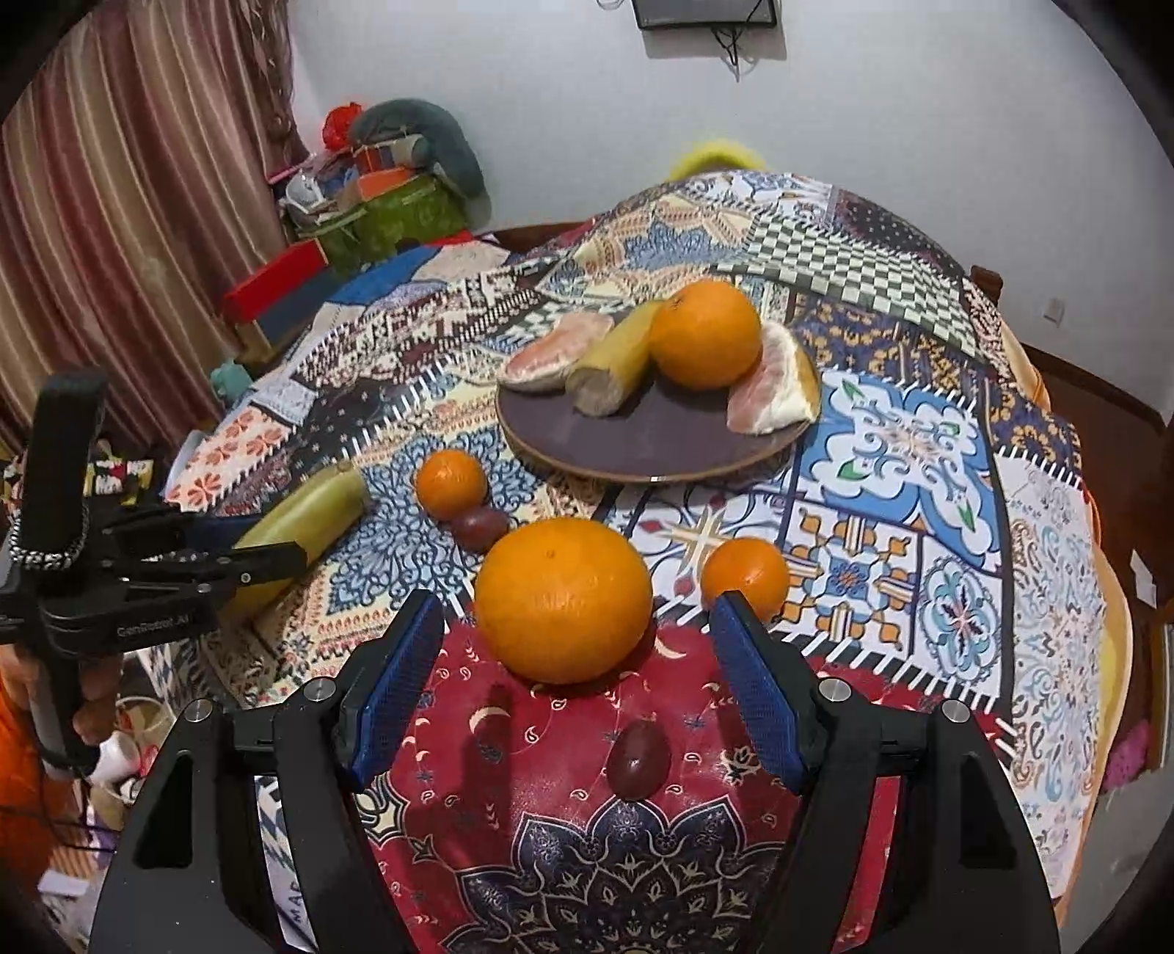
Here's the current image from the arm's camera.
### Give three numbers, x, y, z, in millimeters: the position of the pink pomelo segment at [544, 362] relative to the camera, with axes x right, y down, z forward.
(-18, -76, 272)

